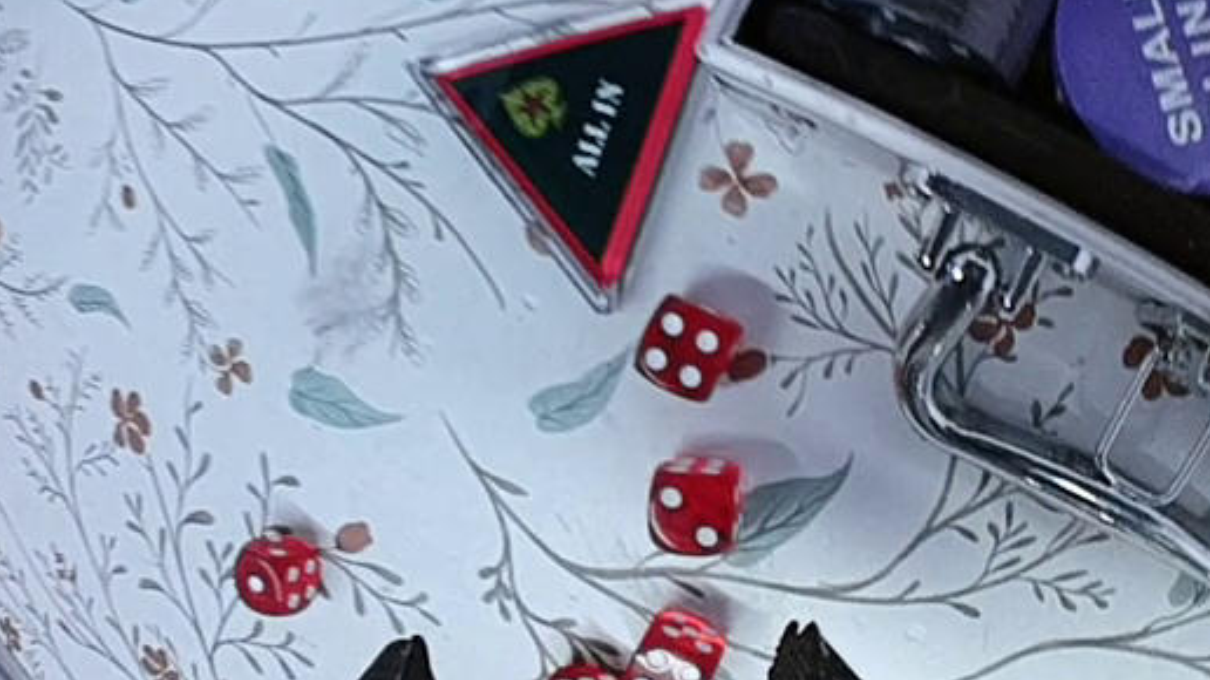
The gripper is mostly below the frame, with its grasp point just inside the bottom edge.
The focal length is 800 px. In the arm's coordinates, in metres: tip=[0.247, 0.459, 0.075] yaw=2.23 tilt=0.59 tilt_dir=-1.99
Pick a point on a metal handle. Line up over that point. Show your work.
Metal handle: at (1058, 458)
Where the gripper would land: (680, 570)
Gap right in the picture ≈ 0.070 m
Gap up in the picture ≈ 0.018 m
Picture right, in the arm's axes = (cos(yaw), sin(yaw)) = (cos(2.23), sin(2.23)) = (-0.612, 0.790)
Picture up, in the arm's axes = (-sin(yaw), cos(yaw)) = (-0.790, -0.612)
Move = gap right × picture right + gap up × picture up = 0.070 × (-0.612, 0.790) + 0.018 × (-0.790, -0.612) = (-0.057, 0.044) m
New position = tip + move = (0.247, 0.459) + (-0.057, 0.044) = (0.190, 0.503) m
Length of the move = √((-0.057)² + 0.044²) = 0.072 m
Lined up before the move (within 0.02 m)? 0.072 ≥ 0.02, so no
